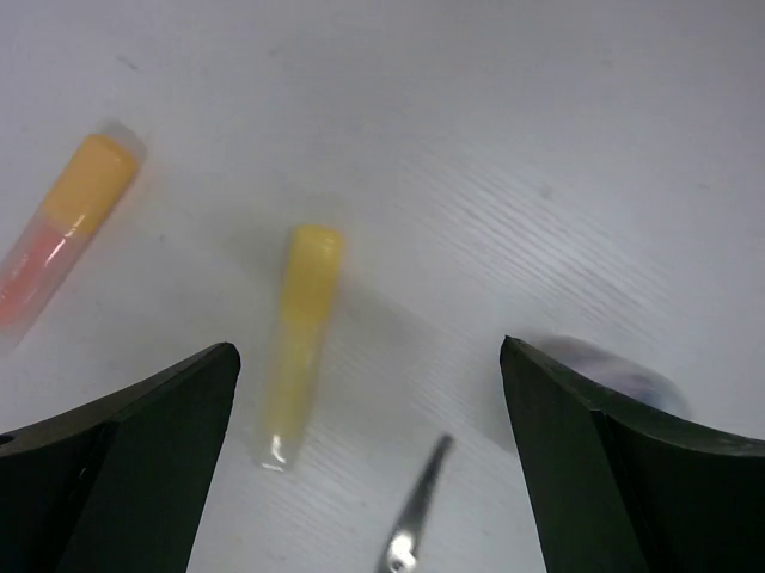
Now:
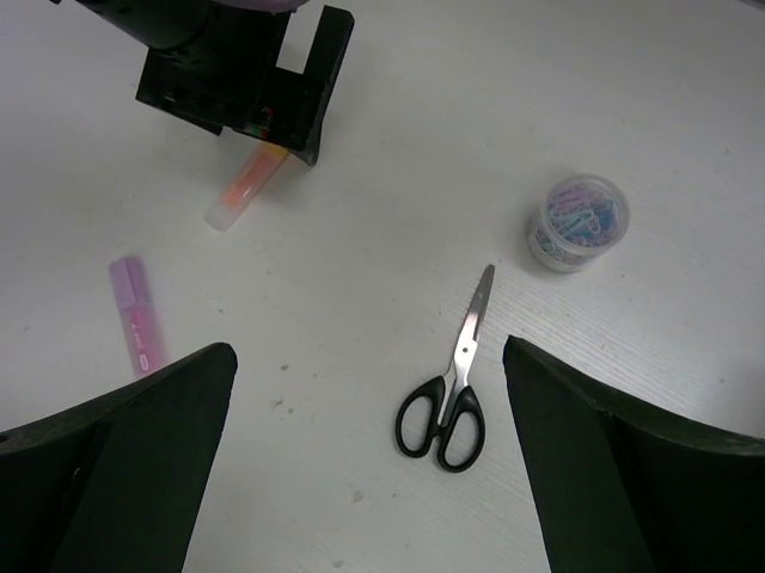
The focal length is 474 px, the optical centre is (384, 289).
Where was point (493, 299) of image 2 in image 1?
[442, 484]
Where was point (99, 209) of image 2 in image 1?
out of view
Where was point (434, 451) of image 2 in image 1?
out of view
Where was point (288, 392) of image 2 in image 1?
out of view
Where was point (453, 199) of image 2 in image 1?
[395, 322]
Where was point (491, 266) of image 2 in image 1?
[446, 436]
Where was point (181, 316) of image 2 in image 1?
out of view
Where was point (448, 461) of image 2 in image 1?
out of view
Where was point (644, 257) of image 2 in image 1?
hidden
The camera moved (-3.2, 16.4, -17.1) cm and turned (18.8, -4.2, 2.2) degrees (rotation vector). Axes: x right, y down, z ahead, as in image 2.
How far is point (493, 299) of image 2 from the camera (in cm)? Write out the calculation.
Match in image 1: (442, 484)
Lens distortion: small
With the camera's turn undone = (442, 484) rotated by (-18.8, 4.2, -2.2) degrees = (508, 704)
Shift in y = 704 − 299 = 405 px
Pixels from centre = 704 − 289 = 415 px
Depth = (focal length × move down − pixels from centre × move ahead) / shift = (474 × 16.4 − 415 × (-17.1)) / 405 = (7773.6 − (-7096.5)) / 405 = 14870.1 / 405 = 36.7 cm
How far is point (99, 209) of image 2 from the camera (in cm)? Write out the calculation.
Match in image 1: out of view, so can't triangulate
Estimated depth ≈ 40.4 cm
